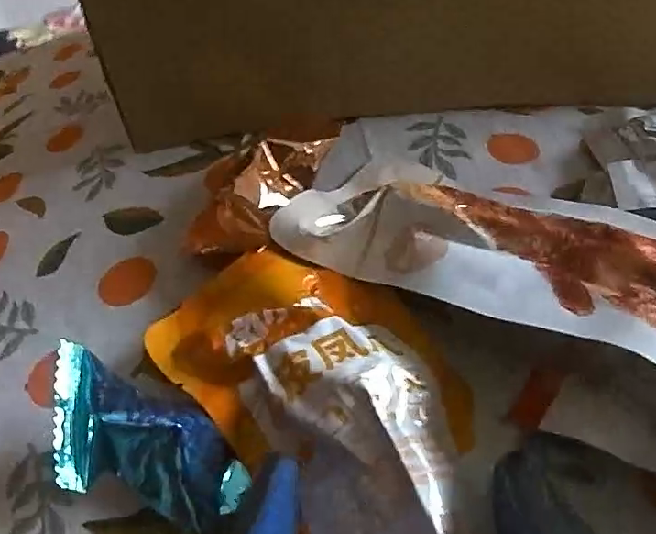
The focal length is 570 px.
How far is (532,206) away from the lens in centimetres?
15.4

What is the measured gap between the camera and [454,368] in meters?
0.14

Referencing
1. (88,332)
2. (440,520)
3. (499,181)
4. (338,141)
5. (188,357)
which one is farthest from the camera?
(338,141)

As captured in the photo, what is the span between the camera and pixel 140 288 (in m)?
0.18

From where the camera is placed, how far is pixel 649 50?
0.643ft

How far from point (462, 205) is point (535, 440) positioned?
0.221 ft

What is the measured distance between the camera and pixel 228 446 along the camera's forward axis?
0.414 ft

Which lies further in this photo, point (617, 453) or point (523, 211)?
point (523, 211)

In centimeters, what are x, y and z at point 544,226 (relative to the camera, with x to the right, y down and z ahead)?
(5.8, -1.2, 14.4)

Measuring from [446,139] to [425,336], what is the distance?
92 millimetres

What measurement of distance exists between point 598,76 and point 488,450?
0.17 m

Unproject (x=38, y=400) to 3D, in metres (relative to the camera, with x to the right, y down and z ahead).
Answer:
(-0.090, 0.038, 0.152)

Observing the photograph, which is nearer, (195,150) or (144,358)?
(144,358)

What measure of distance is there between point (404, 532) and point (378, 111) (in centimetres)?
16.6

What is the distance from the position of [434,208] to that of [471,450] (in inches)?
2.61

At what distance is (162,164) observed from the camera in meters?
0.22

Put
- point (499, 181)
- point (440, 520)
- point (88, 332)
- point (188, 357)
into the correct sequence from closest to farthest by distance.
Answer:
point (440, 520), point (188, 357), point (88, 332), point (499, 181)

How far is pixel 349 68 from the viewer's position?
0.667ft

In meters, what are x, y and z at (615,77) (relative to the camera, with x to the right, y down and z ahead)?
(0.119, -0.084, 0.208)

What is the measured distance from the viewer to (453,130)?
0.699 ft

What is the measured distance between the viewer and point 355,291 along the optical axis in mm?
148

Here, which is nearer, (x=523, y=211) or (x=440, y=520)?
(x=440, y=520)
